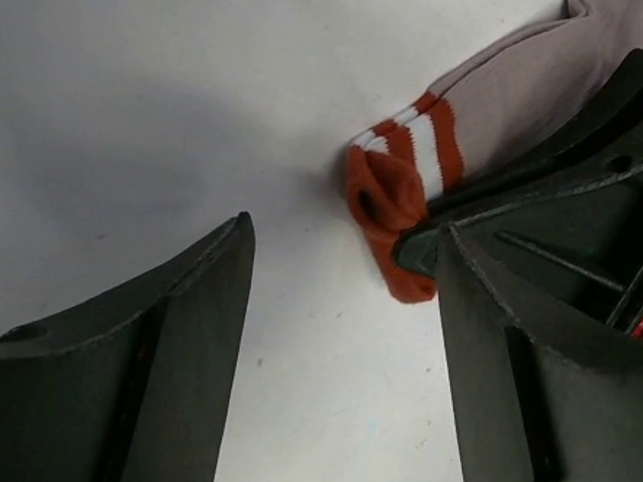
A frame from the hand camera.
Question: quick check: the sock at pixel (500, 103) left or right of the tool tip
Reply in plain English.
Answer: To center on the sock at pixel (500, 103), the arm must translate right.

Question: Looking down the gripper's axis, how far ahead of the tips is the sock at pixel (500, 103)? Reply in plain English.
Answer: In the pointing direction, the distance still to close between the jaws and the sock at pixel (500, 103) is 7.8 centimeters.

